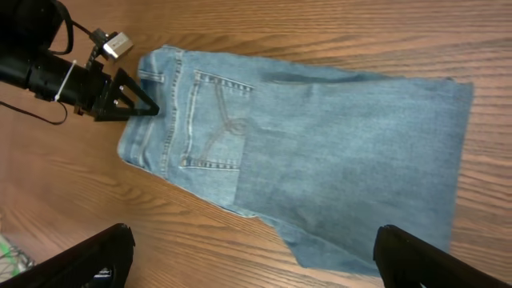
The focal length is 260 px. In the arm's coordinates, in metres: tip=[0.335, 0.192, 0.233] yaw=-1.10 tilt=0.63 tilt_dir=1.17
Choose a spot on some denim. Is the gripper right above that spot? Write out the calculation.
Denim: at (317, 148)
Going straight down, the gripper lands at: (339, 180)
Gap right in the picture ≈ -0.025 m
Gap up in the picture ≈ 0.037 m
Picture right, in the arm's axes = (cos(yaw), sin(yaw)) = (cos(-1.10), sin(-1.10)) = (0.454, -0.891)
Picture up, in the arm's axes = (-sin(yaw), cos(yaw)) = (0.891, 0.454)
Move = gap right × picture right + gap up × picture up = -0.025 × (0.454, -0.891) + 0.037 × (0.891, 0.454) = (0.022, 0.039) m
Target = tip + move = (0.335, 0.192) + (0.022, 0.039) = (0.357, 0.231) m
Distance to move = √(0.022² + 0.039²) = 0.045 m
Lined up (within 0.02 m)? 0.045 ≥ 0.02, so no
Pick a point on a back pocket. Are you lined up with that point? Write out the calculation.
Back pocket: at (219, 95)
Going straight down, the gripper lands at: (339, 180)
Gap right in the picture ≈ -0.170 m
Gap up in the picture ≈ 0.117 m
Picture right, in the arm's axes = (cos(yaw), sin(yaw)) = (cos(-1.10), sin(-1.10)) = (0.454, -0.891)
Picture up, in the arm's axes = (-sin(yaw), cos(yaw)) = (0.891, 0.454)
Move = gap right × picture right + gap up × picture up = -0.170 × (0.454, -0.891) + 0.117 × (0.891, 0.454) = (0.027, 0.205) m
Target = tip + move = (0.335, 0.192) + (0.027, 0.205) = (0.362, 0.397) m
Distance to move = √(0.027² + 0.205²) = 0.207 m
Lined up (within 0.02 m)? 0.207 ≥ 0.02, so no
